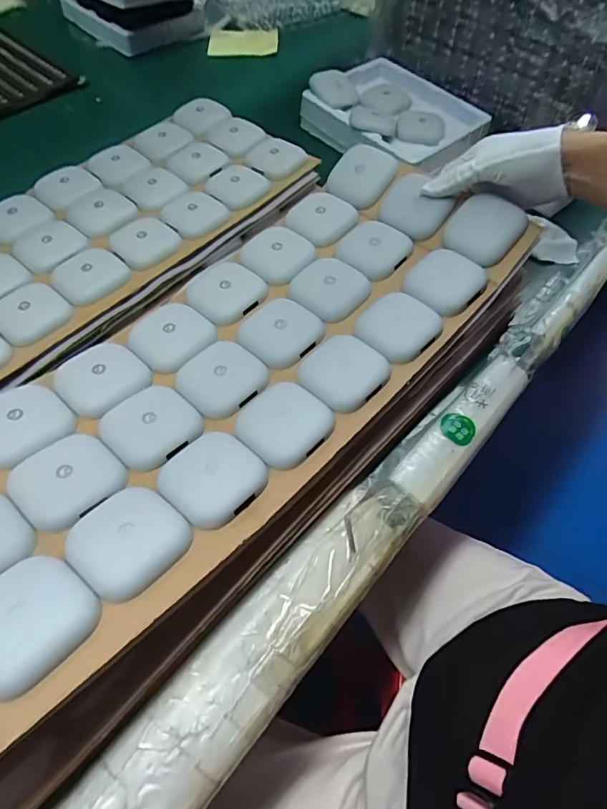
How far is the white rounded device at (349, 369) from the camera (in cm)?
40.8
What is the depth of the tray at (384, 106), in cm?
71.6
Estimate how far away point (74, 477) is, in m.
0.328
